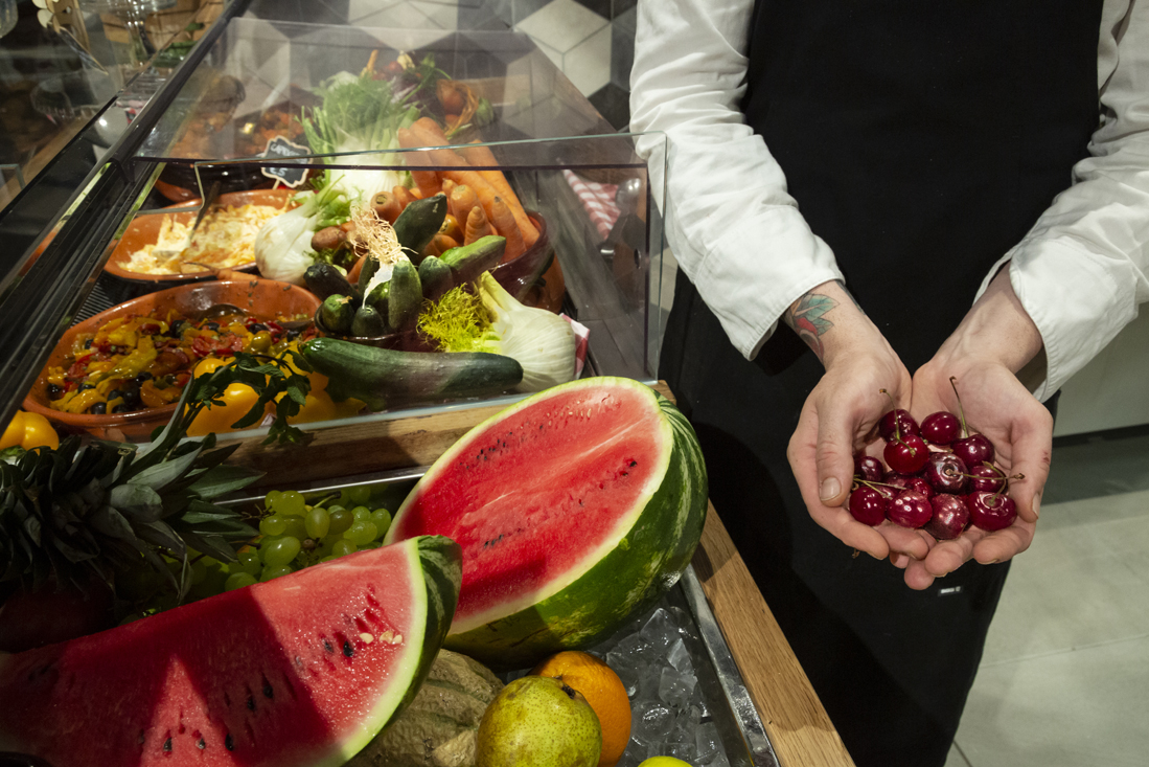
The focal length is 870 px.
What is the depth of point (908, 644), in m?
1.122
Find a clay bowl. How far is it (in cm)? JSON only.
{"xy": [164, 300], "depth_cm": 108.7}
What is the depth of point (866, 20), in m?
0.932
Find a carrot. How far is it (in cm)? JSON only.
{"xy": [500, 186], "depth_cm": 100.7}
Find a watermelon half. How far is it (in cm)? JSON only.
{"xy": [564, 515], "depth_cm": 74.9}
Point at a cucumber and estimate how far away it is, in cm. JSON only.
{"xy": [408, 373], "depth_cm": 93.8}
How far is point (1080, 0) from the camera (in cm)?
88.9
